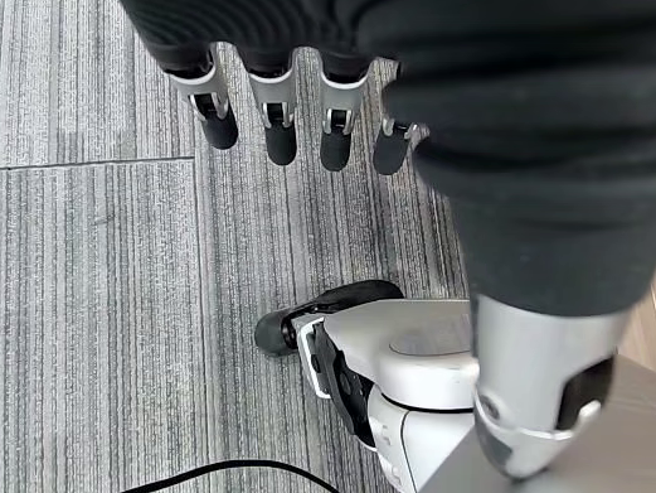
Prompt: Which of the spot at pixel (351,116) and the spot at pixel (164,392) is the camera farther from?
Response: spot at pixel (164,392)

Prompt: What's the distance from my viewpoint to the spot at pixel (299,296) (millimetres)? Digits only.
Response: 496

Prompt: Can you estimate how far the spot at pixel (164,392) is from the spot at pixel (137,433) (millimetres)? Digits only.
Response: 54

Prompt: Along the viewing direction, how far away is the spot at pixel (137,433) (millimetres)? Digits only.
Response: 456

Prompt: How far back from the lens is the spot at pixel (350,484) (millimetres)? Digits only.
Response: 467

